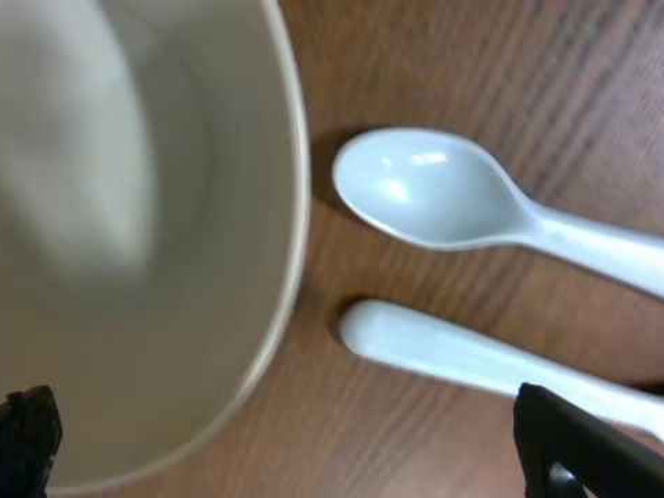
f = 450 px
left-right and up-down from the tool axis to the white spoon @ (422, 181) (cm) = 4.3 right, 3.4 up
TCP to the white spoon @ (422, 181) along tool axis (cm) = 5.6
